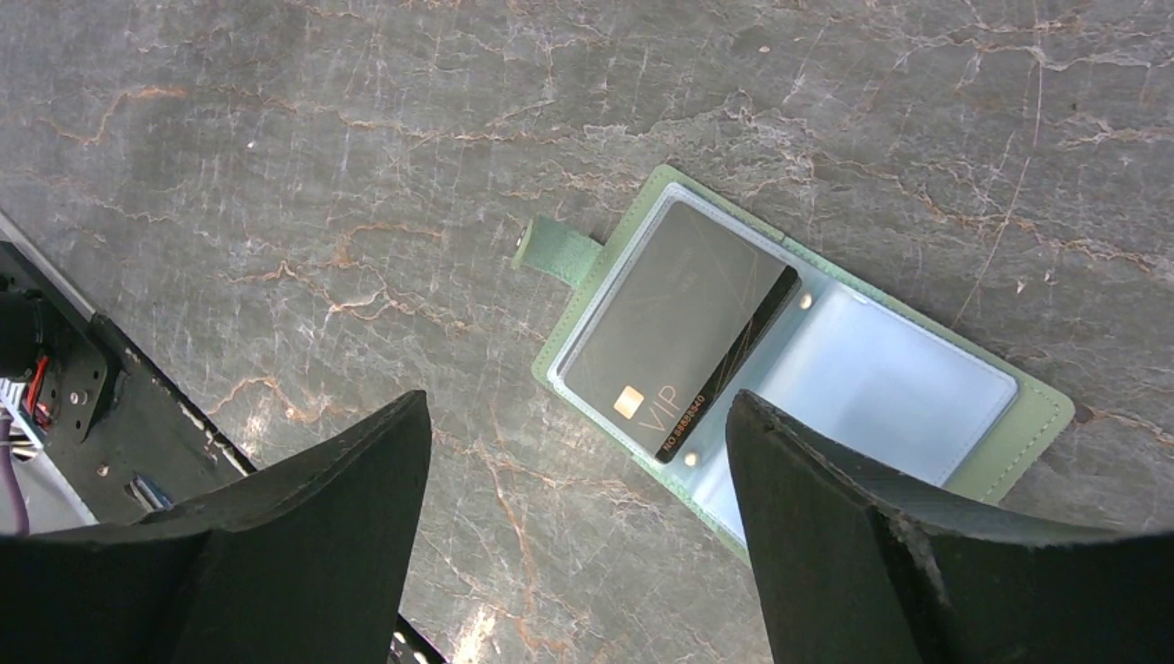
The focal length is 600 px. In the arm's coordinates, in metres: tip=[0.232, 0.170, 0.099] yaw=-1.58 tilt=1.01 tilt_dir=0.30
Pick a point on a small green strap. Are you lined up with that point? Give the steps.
Small green strap: at (555, 249)
Spot straight below the gripper: (675, 389)
Gap right in the picture ≈ -0.048 m
Gap up in the picture ≈ 0.056 m
Picture right, in the arm's axes = (cos(yaw), sin(yaw)) = (cos(-1.58), sin(-1.58)) = (-0.009, -1.000)
Picture up, in the arm's axes = (-sin(yaw), cos(yaw)) = (1.000, -0.009)
Move = gap right × picture right + gap up × picture up = -0.048 × (-0.009, -1.000) + 0.056 × (1.000, -0.009) = (0.056, 0.047) m
Goal = tip + move = (0.232, 0.170) + (0.056, 0.047) = (0.288, 0.217) m
Distance to move = √(0.056² + 0.047²) = 0.073 m
Lined up (within 0.02 m)? 0.073 ≥ 0.02, so no
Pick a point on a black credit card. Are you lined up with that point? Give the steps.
Black credit card: at (702, 291)
Spot straight below the gripper: (675, 389)
Gap right in the picture ≈ 0.011 m
Gap up in the picture ≈ 0.036 m
Picture right, in the arm's axes = (cos(yaw), sin(yaw)) = (cos(-1.58), sin(-1.58)) = (-0.009, -1.000)
Picture up, in the arm's axes = (-sin(yaw), cos(yaw)) = (1.000, -0.009)
Move = gap right × picture right + gap up × picture up = 0.011 × (-0.009, -1.000) + 0.036 × (1.000, -0.009) = (0.036, -0.011) m
Goal = tip + move = (0.232, 0.170) + (0.036, -0.011) = (0.268, 0.159) m
Distance to move = √(0.036² + (-0.011)²) = 0.038 m
Lined up (within 0.02 m)? 0.038 ≥ 0.02, so no
